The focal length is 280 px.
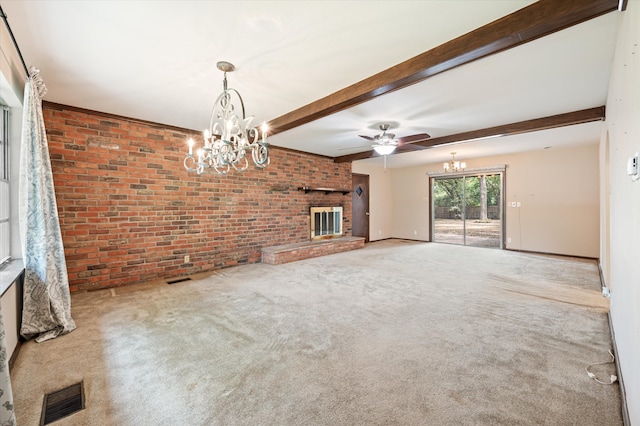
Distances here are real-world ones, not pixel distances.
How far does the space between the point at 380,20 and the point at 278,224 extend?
14.5 ft

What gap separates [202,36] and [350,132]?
2.97m

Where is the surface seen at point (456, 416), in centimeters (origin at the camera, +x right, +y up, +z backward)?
(73, -109, -147)

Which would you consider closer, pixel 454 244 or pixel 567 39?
pixel 567 39

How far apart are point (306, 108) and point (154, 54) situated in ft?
5.49

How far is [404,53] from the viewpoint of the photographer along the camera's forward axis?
2305 millimetres

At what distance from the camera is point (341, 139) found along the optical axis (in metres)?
5.14

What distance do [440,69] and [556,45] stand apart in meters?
0.89

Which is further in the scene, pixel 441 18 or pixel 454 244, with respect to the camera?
pixel 454 244

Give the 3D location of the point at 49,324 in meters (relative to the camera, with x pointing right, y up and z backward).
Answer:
(-2.37, -0.98, -2.41)

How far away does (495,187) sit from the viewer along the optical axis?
7.40m

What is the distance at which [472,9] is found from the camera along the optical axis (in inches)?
70.3

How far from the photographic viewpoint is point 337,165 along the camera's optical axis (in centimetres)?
711

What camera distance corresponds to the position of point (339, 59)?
7.79 ft

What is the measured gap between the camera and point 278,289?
367 centimetres

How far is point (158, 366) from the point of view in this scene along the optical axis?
1.94 metres

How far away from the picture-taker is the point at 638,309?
1.25 meters

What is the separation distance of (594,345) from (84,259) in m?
5.45

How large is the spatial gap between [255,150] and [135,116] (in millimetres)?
2501

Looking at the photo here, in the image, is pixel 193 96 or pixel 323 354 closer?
pixel 323 354

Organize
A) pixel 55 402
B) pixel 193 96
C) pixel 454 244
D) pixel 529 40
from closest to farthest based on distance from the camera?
pixel 55 402 < pixel 529 40 < pixel 193 96 < pixel 454 244

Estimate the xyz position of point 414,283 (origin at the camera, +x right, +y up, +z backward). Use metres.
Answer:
(1.34, -1.00, -3.90)

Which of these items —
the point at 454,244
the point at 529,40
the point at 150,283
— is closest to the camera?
the point at 529,40
